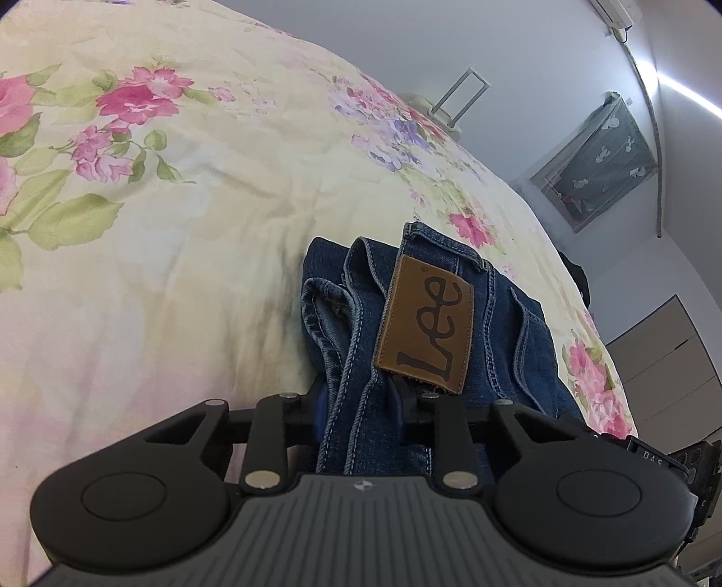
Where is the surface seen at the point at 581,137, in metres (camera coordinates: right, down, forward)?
(1.577, -1.182, 1.814)

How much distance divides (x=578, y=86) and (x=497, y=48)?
0.661 meters

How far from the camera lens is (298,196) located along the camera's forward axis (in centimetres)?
25.3

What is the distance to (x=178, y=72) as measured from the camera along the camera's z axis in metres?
0.249

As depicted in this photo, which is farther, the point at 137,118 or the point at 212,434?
the point at 137,118

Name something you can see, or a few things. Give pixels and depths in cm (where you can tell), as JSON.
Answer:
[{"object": "floral bedspread", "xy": [158, 252], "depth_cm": 15.3}, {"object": "pants", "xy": [496, 325]}]

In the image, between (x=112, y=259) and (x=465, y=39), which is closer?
(x=112, y=259)

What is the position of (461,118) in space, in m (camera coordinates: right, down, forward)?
(0.593, -1.093, 1.734)

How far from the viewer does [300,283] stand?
205 millimetres

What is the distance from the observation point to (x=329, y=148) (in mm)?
336

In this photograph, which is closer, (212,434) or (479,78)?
(212,434)

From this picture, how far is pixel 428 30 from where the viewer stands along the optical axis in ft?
4.445

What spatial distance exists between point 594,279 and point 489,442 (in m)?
3.629

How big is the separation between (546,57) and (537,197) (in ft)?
3.615

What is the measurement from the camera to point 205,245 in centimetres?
17.5

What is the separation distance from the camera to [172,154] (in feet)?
0.622

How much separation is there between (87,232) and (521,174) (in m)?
2.497

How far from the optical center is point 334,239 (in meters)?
0.251
